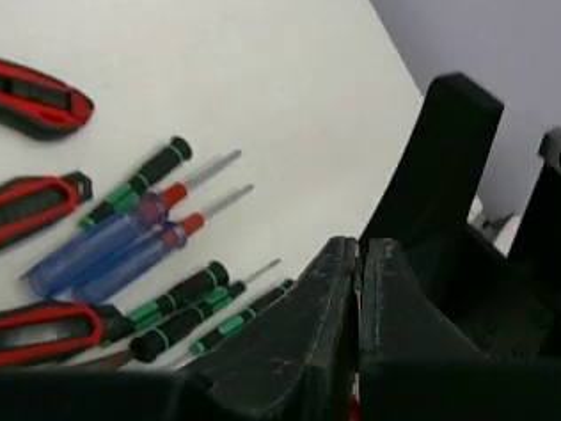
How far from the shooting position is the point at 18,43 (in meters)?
0.448

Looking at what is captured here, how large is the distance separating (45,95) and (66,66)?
4.6cm

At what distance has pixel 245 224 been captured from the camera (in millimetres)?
528

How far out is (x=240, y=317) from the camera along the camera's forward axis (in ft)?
1.576

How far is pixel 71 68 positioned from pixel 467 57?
0.479m

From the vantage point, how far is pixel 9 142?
423 millimetres

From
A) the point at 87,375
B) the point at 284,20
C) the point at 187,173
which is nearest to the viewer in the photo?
the point at 87,375

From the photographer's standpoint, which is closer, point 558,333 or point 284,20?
point 558,333

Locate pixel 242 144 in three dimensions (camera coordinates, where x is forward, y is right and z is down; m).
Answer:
(0.554, -0.028, -0.052)

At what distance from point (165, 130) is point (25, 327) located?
7.06 inches

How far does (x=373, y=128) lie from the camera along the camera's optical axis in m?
0.689

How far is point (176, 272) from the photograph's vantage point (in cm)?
47.1

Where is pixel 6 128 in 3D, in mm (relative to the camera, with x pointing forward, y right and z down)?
(424, -156, -48)

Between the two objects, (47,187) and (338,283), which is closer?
(338,283)

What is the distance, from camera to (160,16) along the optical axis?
54.0 cm

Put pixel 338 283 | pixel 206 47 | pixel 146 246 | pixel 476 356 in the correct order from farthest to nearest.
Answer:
pixel 206 47 → pixel 146 246 → pixel 338 283 → pixel 476 356

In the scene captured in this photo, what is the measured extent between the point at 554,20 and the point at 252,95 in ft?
1.194

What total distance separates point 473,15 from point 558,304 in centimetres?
63.5

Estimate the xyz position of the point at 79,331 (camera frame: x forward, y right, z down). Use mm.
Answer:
(398, -107, 65)

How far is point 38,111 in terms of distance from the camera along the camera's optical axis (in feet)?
1.387

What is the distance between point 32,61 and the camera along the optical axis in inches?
17.75

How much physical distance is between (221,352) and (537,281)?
0.468 feet
